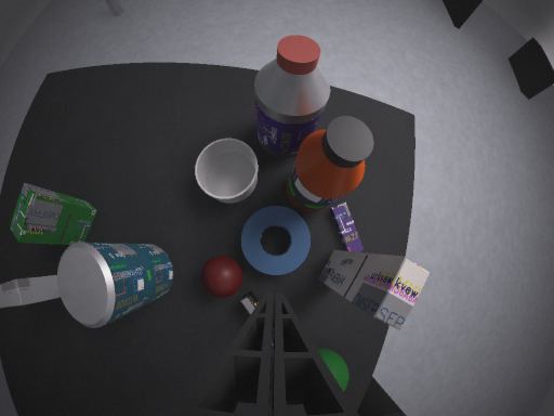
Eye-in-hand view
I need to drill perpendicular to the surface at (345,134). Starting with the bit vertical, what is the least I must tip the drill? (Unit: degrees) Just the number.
0
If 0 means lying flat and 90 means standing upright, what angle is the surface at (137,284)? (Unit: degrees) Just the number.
90
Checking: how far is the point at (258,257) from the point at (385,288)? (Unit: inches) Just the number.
5.6
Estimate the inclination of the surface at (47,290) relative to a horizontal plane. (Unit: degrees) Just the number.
90
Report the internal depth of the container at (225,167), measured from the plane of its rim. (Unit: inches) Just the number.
1.2
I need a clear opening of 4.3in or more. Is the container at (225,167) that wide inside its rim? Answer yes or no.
No
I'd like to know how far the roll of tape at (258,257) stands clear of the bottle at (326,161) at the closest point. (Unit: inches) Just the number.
0.3
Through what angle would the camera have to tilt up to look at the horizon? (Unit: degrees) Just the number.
81
